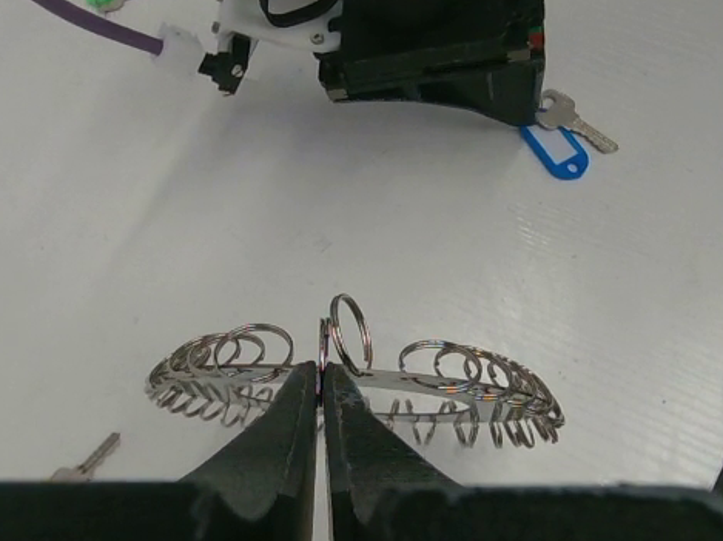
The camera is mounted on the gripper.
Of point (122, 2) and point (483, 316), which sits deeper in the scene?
Point (122, 2).
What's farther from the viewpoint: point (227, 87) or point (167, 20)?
Point (167, 20).
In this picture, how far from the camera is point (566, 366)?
Approx. 312 millimeters.
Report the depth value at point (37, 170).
Approx. 385 millimeters.
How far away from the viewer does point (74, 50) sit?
Approx. 410 millimeters.
